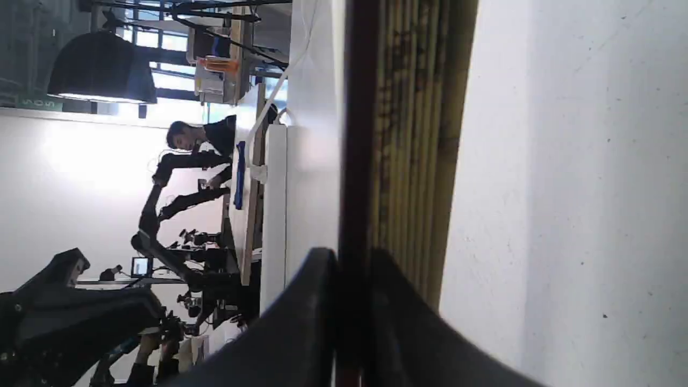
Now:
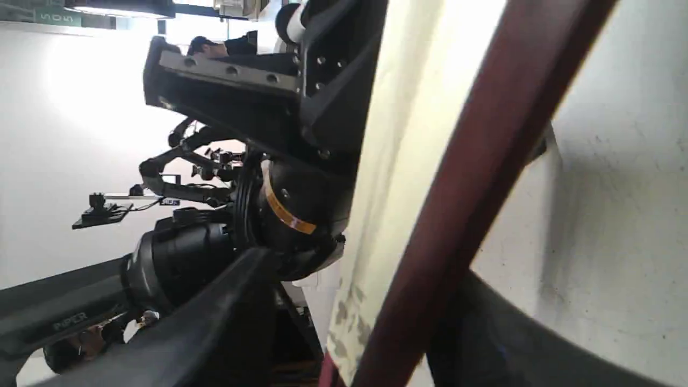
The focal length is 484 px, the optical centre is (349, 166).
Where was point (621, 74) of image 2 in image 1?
[477, 191]
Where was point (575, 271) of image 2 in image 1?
hidden
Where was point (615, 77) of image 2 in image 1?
[474, 193]
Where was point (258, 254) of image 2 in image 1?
on the gripper
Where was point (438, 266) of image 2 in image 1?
on the gripper
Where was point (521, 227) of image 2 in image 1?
hidden
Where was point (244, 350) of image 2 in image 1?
on the gripper
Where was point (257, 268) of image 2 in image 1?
on the gripper
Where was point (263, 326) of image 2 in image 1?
on the gripper
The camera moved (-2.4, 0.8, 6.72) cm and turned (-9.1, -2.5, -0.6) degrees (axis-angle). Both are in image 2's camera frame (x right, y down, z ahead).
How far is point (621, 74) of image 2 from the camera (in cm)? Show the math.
Same point in image 1: (477, 191)
Lens distortion: small
With the camera's turn undone = (477, 191) rotated by (9.1, 2.5, 0.6) degrees = (501, 115)
Disparity in x = 501 − 621 = -120 px
Pixels from centre = 501 − 349 = 152 px
Depth = (focal length × move right − pixels from centre × move ahead) ÷ disparity = (484 × (-2.4) − 152 × 6.72) ÷ (-120) = (-1161.6 − 1021.44) ÷ (-120) = -2183.04 ÷ (-120) = 18.2 cm
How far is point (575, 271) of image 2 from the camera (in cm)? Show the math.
Same point in image 1: hidden, so can't triangulate
Depth by eye ≈ 20.4 cm
